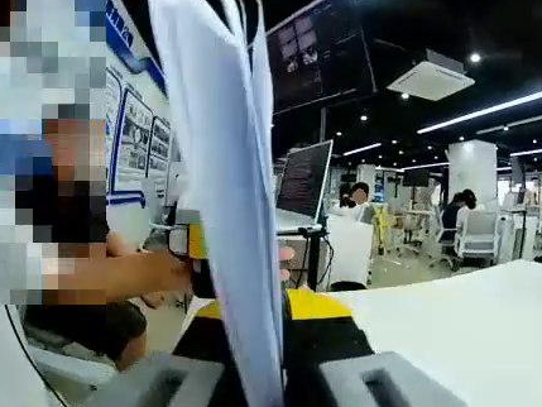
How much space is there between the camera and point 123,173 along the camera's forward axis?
2550mm

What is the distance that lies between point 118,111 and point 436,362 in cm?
283.6

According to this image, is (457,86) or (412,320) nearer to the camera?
(412,320)

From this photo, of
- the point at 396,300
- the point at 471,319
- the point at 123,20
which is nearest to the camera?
the point at 471,319

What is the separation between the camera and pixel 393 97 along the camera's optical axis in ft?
12.705

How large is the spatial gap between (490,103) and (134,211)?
18.712 feet

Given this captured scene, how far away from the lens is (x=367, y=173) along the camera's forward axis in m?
5.096

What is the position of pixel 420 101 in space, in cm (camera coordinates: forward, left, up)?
(384.5, -260.5, 169.2)

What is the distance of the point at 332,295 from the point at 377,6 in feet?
8.870

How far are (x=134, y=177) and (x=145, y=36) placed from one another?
1712 mm

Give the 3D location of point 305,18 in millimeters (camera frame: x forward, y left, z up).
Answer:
(704, -112, 594)

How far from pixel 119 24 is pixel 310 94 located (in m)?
2.253

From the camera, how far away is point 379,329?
0.415 meters

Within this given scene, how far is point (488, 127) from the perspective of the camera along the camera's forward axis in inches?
165.92

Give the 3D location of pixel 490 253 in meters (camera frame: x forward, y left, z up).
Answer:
(2.248, -2.504, -0.671)

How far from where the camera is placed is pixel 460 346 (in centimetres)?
30.2

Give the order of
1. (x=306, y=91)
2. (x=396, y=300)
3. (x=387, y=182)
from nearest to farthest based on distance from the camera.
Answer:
(x=396, y=300)
(x=306, y=91)
(x=387, y=182)

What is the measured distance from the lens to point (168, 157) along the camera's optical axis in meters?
4.203

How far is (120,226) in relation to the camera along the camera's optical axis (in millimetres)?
2570

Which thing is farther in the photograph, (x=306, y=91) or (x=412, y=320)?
(x=306, y=91)

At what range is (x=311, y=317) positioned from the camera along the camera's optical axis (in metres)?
0.093

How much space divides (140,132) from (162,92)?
89.0 cm

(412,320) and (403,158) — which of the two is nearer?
(412,320)
